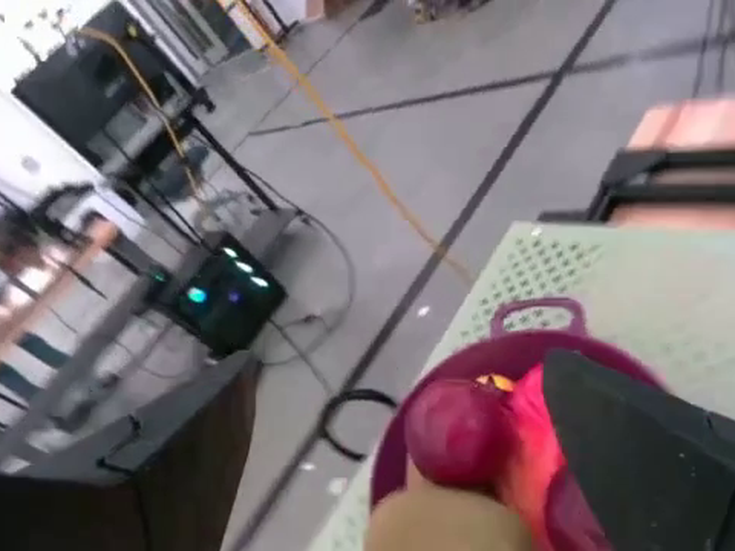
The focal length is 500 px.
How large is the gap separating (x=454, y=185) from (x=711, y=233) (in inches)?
80.43

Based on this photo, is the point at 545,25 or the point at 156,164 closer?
the point at 156,164

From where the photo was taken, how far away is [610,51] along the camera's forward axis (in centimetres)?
231.7

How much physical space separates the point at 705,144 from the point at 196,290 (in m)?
2.061

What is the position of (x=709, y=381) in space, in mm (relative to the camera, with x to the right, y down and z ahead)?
(182, 57, 266)

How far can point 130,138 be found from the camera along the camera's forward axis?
2488 mm

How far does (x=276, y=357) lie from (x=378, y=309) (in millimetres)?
549

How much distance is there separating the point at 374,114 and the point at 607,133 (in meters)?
1.830

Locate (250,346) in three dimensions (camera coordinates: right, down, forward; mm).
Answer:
(-578, 350, 2416)

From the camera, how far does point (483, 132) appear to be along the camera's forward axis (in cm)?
247.5

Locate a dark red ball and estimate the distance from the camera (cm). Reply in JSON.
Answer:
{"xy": [457, 432], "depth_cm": 20.8}

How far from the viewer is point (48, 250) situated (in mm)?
2446

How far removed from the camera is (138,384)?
275.6 centimetres

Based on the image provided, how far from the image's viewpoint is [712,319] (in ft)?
0.944

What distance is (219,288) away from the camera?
2319 millimetres

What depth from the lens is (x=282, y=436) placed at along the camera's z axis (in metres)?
1.873

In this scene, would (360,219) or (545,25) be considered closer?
(360,219)
